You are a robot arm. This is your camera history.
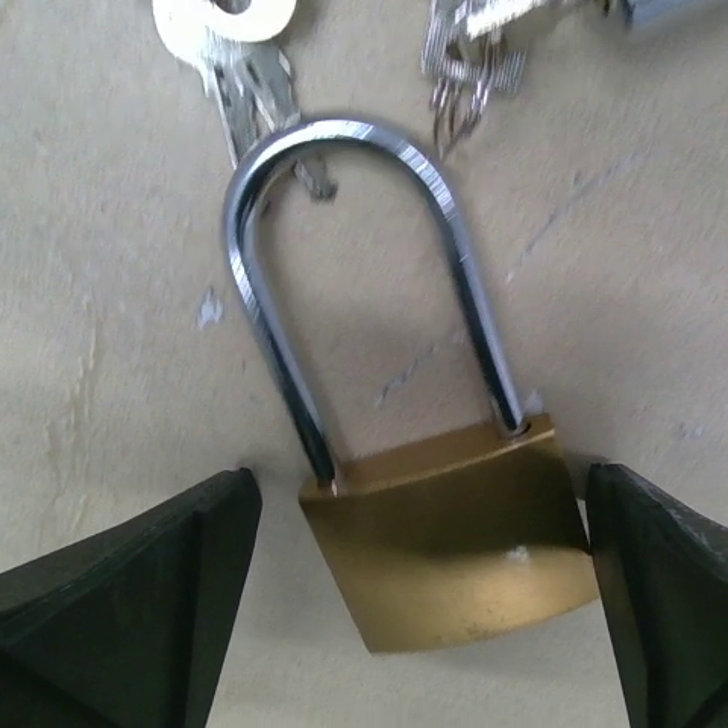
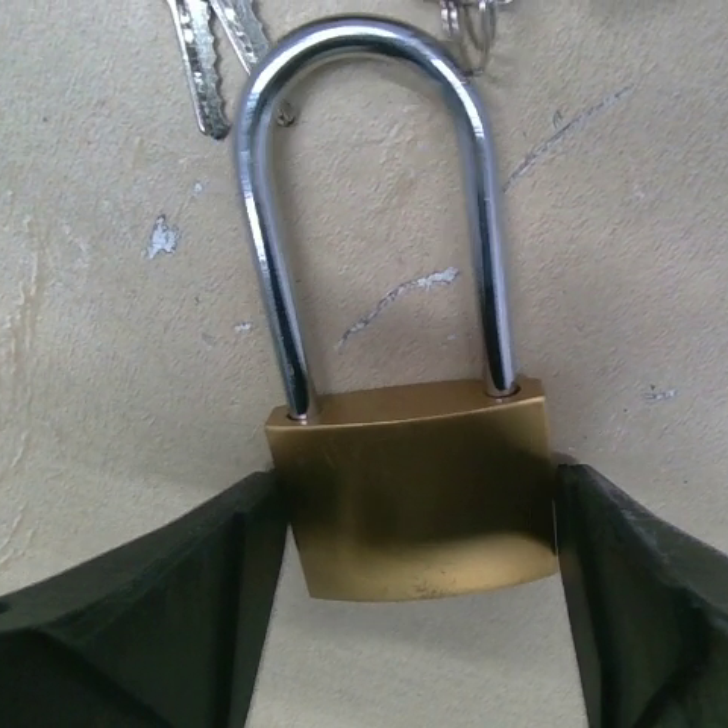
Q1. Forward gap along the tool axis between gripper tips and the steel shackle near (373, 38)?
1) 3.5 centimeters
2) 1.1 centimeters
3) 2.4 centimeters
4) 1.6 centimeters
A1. 1

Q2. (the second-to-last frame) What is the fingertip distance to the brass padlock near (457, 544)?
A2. 1.6 centimeters

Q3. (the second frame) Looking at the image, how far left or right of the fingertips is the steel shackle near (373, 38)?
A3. 0.6 centimeters to the left

